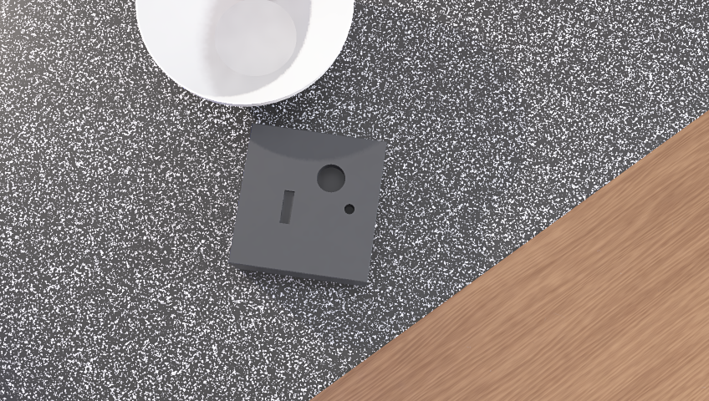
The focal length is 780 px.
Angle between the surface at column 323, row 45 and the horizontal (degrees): 52 deg
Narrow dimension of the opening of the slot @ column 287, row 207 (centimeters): 0.7 centimeters
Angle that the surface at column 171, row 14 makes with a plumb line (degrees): 35 deg
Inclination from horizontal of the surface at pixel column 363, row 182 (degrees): 0 deg
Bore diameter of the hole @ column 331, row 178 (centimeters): 2.1 centimeters
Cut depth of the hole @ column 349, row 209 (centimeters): 1.1 centimeters
